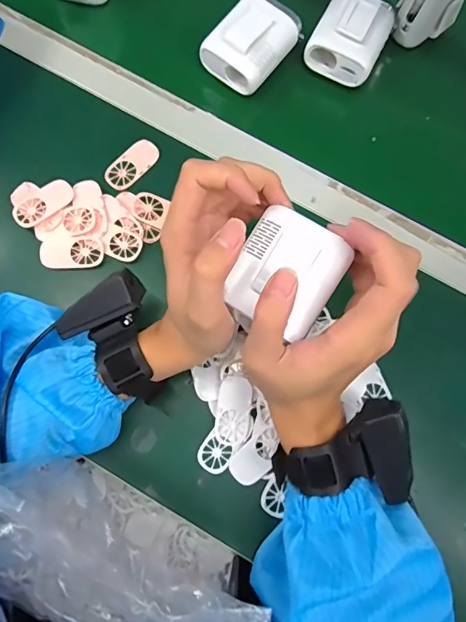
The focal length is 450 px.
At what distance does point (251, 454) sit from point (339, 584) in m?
0.115

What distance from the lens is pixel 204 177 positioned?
266 millimetres

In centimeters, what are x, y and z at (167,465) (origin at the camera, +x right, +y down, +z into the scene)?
(-5.6, 13.1, 39.4)

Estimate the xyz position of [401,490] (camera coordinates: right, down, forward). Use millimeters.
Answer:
(119, 127, 335)

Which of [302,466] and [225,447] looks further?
[225,447]

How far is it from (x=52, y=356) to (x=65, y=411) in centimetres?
4.3

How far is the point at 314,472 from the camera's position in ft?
1.058

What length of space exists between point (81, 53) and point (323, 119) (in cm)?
26.9

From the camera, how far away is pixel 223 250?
0.820 feet

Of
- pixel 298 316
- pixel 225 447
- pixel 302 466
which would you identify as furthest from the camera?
pixel 225 447

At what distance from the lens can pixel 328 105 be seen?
497 millimetres

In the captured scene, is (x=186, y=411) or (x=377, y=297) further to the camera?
(x=186, y=411)

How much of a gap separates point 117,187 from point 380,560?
14.56 inches

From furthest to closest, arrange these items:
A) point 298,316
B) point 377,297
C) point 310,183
point 310,183
point 298,316
point 377,297

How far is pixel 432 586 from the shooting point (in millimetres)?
326

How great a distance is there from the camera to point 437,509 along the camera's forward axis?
0.413 metres

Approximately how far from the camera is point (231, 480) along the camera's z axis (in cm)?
39.2

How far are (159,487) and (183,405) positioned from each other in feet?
0.232

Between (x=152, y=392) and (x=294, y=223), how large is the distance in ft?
0.534

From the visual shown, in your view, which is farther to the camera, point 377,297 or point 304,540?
point 304,540

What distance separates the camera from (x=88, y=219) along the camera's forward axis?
0.415m

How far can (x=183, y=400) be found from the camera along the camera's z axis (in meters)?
0.402

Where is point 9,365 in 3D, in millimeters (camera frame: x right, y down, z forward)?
(-174, 42, 348)
